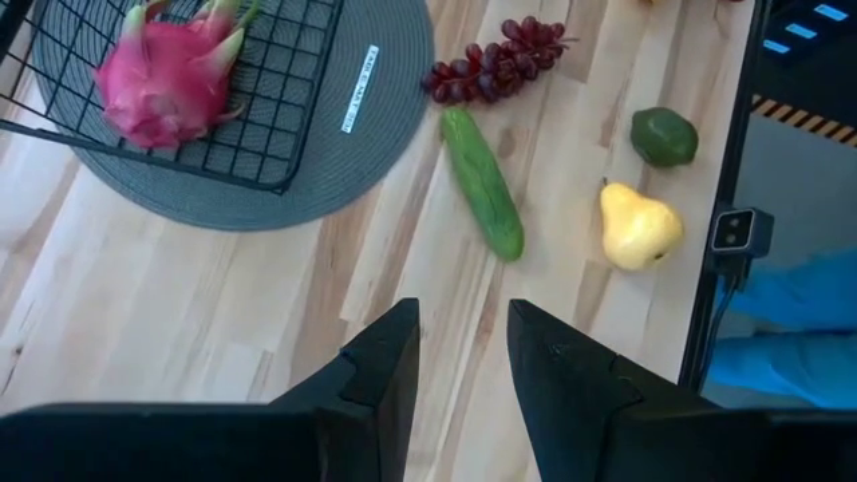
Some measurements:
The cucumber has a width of 3.9 cm.
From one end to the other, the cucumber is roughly 16.1 cm.
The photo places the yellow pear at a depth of 39.6 cm.
